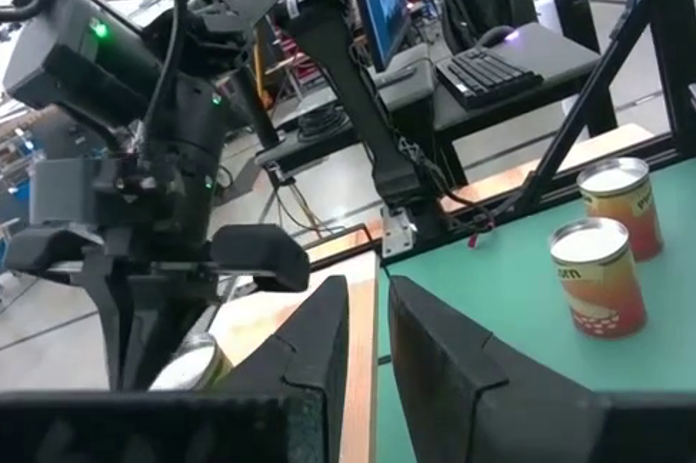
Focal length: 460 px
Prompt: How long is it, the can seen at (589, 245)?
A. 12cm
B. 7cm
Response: A

